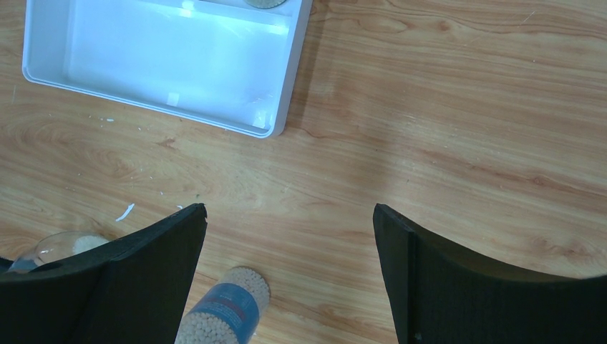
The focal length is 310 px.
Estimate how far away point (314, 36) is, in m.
0.290
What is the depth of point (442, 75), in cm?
27.4
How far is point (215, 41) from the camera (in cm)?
30.6
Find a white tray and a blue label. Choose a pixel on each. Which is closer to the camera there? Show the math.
White tray: at (190, 59), depth ≈ 31.3 cm
Blue label: at (228, 302), depth ≈ 26.6 cm
Comparison: 26.6 < 31.3
Closer to the camera: blue label
